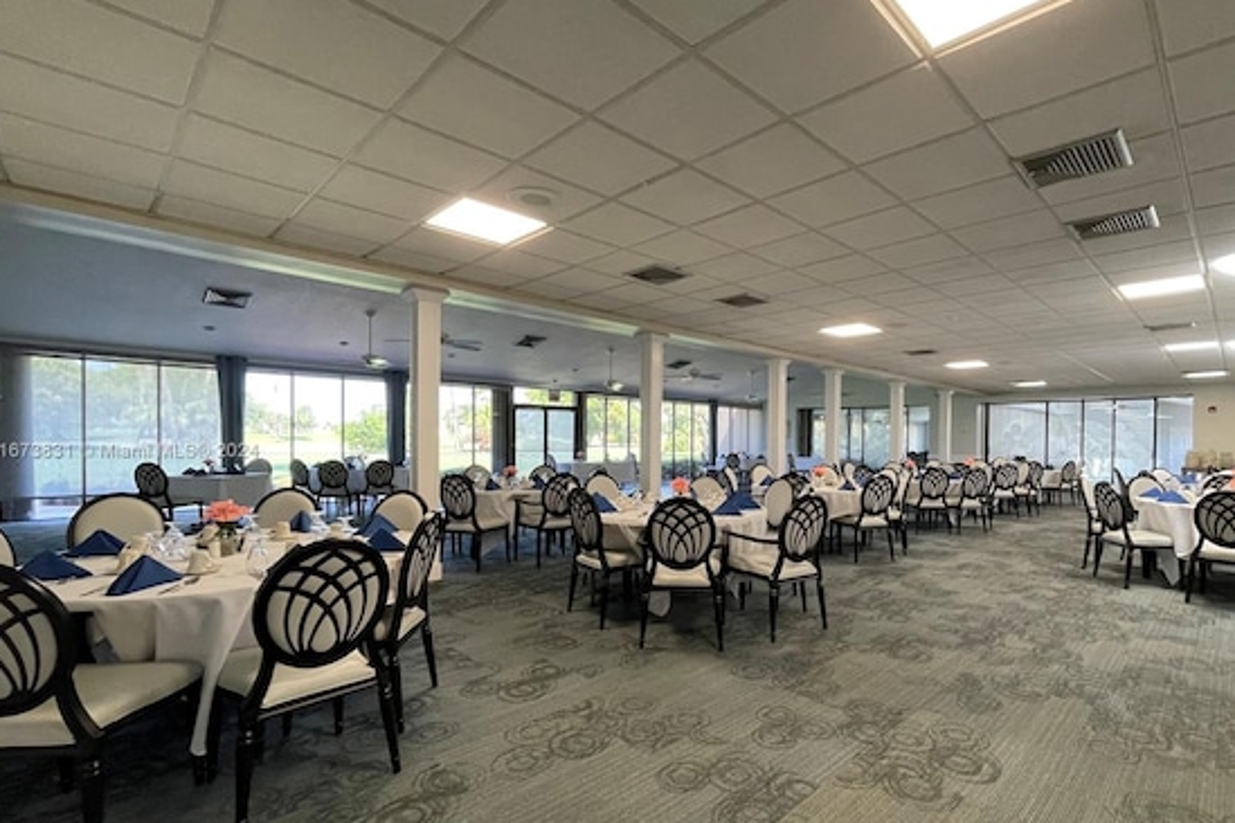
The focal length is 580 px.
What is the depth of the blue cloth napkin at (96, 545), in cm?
298.2
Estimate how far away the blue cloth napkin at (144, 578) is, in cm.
232.6
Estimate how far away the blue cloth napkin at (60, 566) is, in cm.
249.0
